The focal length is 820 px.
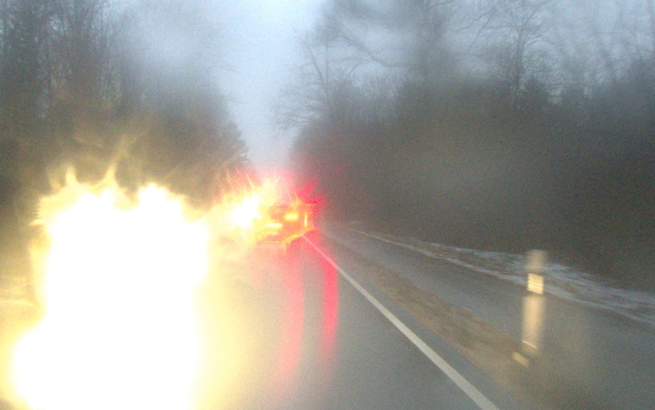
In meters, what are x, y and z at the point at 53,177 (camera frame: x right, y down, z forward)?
(-15.88, -1.50, 46.59)

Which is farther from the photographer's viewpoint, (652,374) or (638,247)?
(638,247)

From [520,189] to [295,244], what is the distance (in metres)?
17.6

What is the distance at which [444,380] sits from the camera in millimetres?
7748

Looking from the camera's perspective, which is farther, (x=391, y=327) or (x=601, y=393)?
(x=391, y=327)

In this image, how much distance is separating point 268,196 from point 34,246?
12.3 m

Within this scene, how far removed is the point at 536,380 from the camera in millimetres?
7637

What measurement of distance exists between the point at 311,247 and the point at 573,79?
10.1 metres

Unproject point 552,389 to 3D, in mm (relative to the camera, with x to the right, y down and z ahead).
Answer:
(1983, 1548, 7296)

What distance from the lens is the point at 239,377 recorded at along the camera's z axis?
737cm

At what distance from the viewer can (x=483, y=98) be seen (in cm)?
6472

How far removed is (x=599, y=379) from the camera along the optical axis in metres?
7.87

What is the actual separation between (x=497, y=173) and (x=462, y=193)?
2941 mm

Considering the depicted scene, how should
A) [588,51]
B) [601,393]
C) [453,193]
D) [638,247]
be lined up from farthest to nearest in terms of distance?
1. [453,193]
2. [588,51]
3. [638,247]
4. [601,393]

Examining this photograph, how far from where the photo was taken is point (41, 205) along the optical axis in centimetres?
3871

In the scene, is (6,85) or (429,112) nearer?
(6,85)

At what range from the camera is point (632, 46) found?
2169 centimetres

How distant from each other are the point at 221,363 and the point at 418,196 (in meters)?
53.0

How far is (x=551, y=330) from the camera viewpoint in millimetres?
8485

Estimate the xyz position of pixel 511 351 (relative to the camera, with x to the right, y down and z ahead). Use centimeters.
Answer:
(200, 152, 899)

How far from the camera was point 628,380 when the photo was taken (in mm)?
8168

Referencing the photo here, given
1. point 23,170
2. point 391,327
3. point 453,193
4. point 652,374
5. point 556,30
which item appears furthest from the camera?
point 453,193

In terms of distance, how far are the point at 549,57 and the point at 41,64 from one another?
2576 cm
